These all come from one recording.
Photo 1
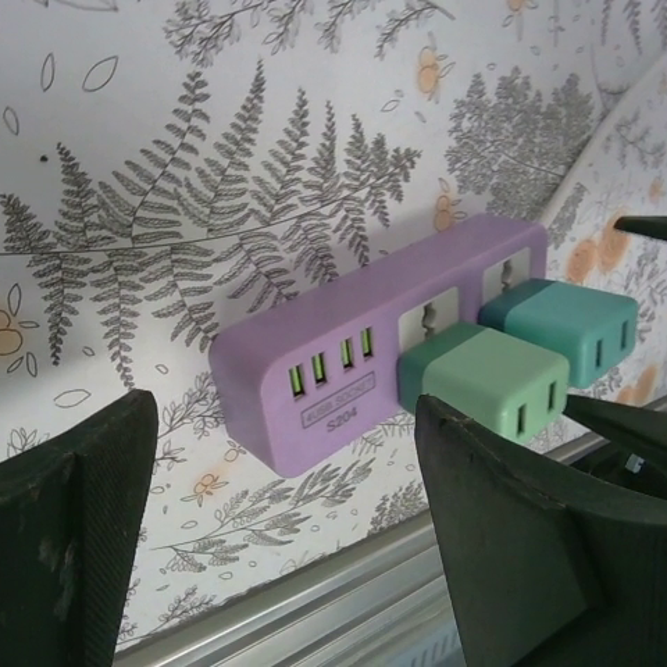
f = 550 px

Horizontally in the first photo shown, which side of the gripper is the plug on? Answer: Right
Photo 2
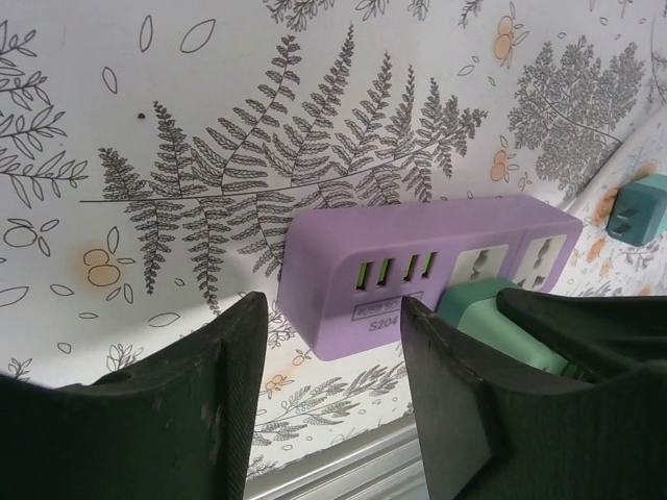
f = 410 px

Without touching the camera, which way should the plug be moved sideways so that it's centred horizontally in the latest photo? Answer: Left
